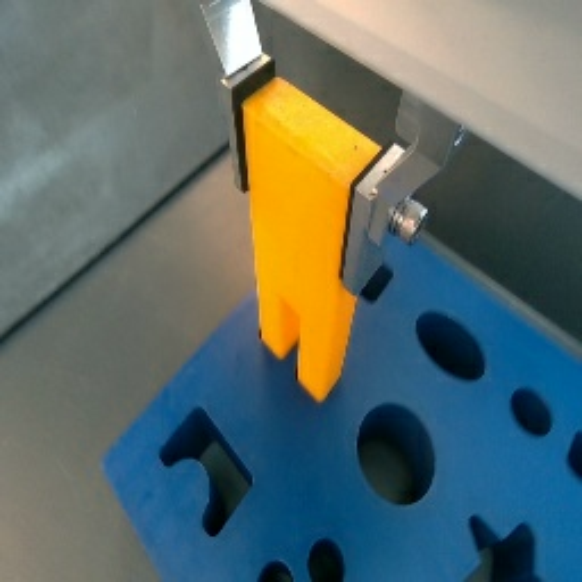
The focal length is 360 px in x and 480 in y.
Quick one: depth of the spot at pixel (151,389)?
10.4 inches

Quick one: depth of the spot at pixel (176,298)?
11.8 inches

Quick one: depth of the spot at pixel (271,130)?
4.8 inches

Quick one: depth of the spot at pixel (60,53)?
12.3 inches

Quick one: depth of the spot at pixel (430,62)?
2.8 inches

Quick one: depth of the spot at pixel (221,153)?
14.8 inches

